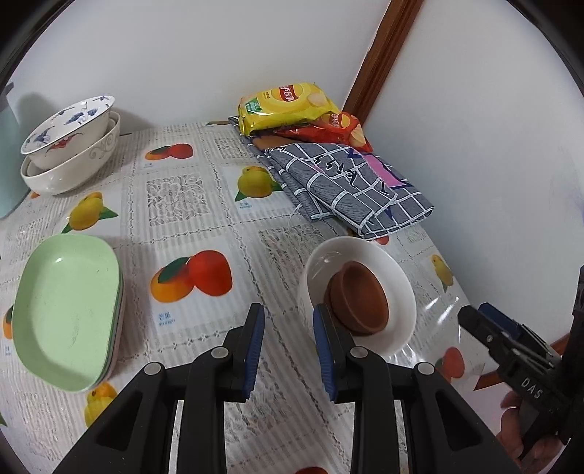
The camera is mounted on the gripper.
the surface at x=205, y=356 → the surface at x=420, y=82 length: 65.1 centimeters
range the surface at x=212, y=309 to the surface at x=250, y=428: 11.5 centimeters
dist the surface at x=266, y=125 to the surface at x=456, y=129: 42.0 centimeters
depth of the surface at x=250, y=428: 14.5 centimeters
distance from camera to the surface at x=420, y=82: 35.8 centimeters
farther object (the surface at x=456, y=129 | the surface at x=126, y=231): the surface at x=456, y=129
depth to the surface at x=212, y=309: 19.8 centimeters
